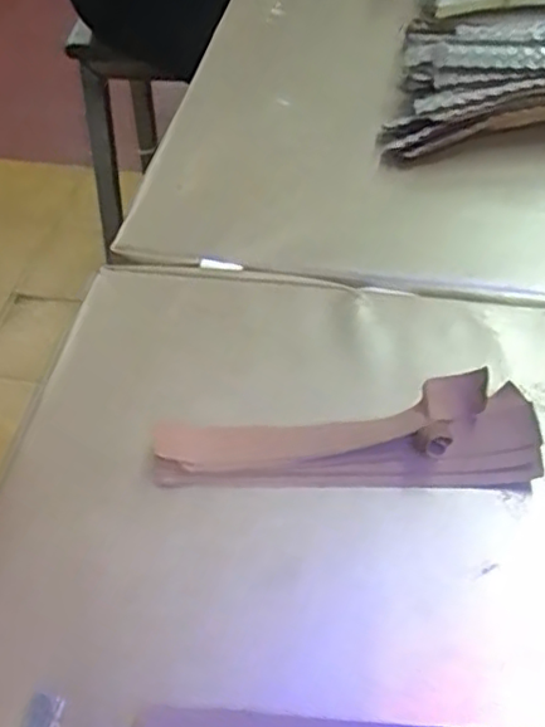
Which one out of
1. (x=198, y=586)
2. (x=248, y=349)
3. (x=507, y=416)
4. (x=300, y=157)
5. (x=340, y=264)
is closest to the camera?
(x=198, y=586)

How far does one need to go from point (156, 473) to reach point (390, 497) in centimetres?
10.1

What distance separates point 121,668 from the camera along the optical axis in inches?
10.75

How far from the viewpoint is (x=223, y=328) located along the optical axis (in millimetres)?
387

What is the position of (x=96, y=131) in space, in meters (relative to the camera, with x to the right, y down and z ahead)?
(-0.223, -0.292, 1.033)

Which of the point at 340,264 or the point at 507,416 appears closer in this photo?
the point at 507,416

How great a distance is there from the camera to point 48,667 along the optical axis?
276mm

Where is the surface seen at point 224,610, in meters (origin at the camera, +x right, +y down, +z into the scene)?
(-0.019, 0.095, 0.284)

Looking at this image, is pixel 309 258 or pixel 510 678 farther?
pixel 309 258

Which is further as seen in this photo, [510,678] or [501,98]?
[501,98]

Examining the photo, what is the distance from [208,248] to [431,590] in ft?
0.76

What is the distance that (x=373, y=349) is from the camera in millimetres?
370

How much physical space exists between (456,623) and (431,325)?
0.15 m

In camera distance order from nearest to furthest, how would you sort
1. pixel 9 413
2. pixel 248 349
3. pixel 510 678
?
pixel 510 678 → pixel 248 349 → pixel 9 413

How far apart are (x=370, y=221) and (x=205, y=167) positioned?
120mm

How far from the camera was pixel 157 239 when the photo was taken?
1.451ft

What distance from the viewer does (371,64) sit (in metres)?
0.52

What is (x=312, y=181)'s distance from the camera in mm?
473

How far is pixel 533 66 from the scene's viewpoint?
443 millimetres

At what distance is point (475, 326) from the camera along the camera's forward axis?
1.220 ft

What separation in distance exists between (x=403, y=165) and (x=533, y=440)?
21.2 centimetres

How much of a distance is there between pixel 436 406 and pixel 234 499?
95 millimetres

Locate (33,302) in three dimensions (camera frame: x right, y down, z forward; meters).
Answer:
(-0.410, -0.101, 1.359)
